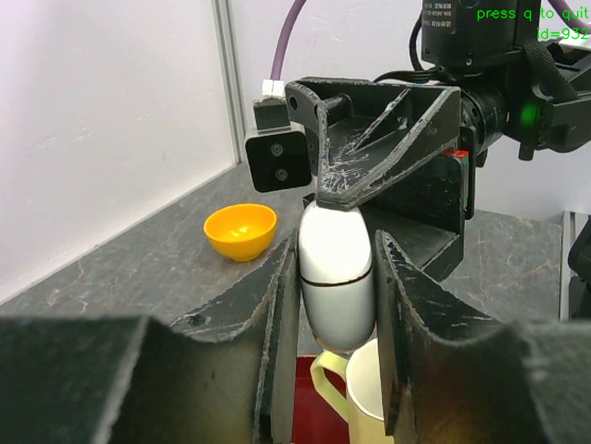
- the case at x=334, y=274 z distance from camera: 12.0 centimeters
